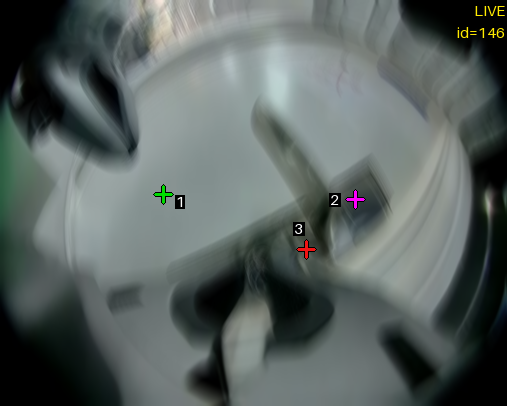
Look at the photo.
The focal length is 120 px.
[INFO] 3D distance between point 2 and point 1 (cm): 27.2
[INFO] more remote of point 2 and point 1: point 1
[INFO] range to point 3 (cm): 11.5
